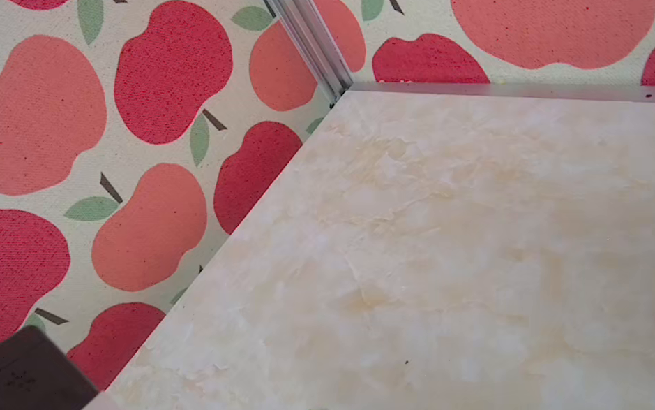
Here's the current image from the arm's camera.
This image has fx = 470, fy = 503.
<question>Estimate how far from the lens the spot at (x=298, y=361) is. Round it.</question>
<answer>0.45 m</answer>
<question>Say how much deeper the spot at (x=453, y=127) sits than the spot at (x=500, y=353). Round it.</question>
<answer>0.19 m</answer>
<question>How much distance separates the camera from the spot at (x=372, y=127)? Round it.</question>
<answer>0.63 m</answer>
